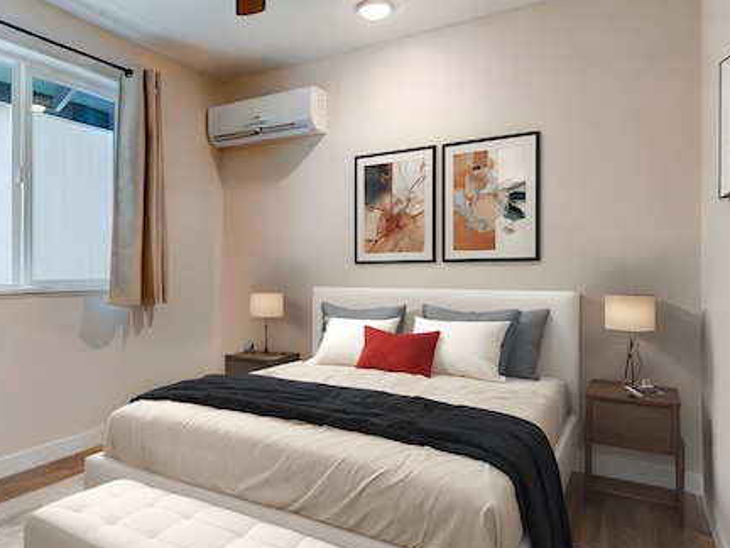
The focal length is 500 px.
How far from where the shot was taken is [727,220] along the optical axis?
2.02m

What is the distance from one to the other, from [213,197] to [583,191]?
2.97 metres

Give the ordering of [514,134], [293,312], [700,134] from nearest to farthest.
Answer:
[700,134] → [514,134] → [293,312]

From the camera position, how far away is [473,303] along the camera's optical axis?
3237mm

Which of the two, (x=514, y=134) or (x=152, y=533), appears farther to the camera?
(x=514, y=134)

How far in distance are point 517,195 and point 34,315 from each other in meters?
3.10

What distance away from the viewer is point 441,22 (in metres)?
3.39

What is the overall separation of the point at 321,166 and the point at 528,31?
1752 millimetres

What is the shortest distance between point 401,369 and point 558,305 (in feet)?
3.33

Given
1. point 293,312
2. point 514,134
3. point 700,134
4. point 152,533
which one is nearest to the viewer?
point 152,533

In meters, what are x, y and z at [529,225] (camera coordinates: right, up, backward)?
(1.05, 0.31, -3.18)

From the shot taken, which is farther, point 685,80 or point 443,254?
point 443,254

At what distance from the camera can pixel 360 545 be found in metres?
1.68

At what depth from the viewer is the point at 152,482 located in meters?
2.20

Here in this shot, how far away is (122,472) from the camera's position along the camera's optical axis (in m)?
2.29

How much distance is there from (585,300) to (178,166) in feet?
10.4

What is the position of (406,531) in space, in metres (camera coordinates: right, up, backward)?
(0.13, -0.81, -1.60)

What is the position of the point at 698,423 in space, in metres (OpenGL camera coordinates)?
(1.80, -0.80, -2.72)

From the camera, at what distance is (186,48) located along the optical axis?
3.81m

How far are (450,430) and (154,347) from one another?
280 centimetres

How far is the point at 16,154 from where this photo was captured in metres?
3.07

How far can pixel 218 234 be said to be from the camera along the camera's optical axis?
4451 millimetres

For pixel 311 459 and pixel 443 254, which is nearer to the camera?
pixel 311 459
